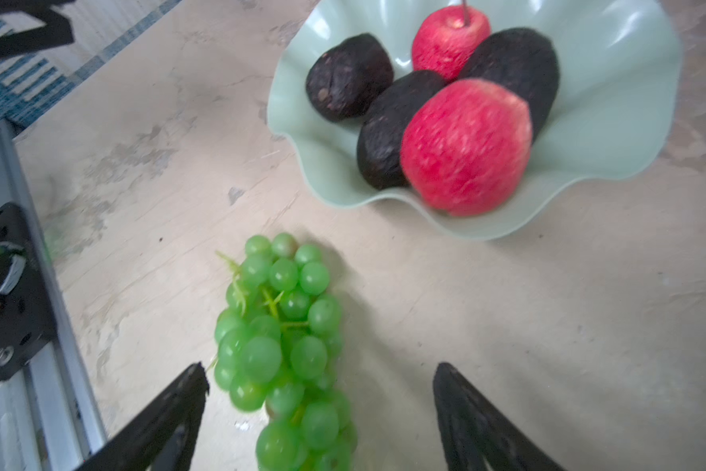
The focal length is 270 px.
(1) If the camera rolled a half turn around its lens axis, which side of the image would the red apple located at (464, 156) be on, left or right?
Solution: Left.
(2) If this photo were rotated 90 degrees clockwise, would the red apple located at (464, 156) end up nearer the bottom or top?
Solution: Bottom.
